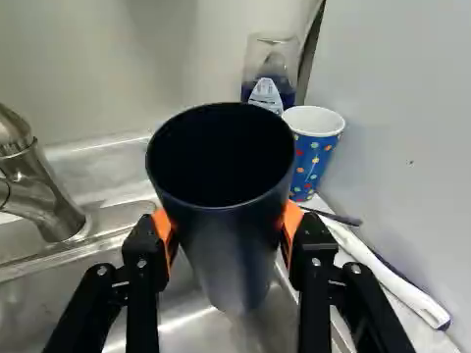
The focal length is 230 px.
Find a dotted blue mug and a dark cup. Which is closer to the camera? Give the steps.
Dotted blue mug: at (312, 141), depth ~ 31.3 cm
Dark cup: at (221, 159), depth ~ 14.2 cm
Compare the depths: 14.2 < 31.3
Closer to the camera: dark cup
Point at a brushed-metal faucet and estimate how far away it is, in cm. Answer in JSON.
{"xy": [31, 193], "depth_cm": 25.7}
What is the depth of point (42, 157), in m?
0.28
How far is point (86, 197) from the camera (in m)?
0.41
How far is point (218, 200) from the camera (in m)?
0.16
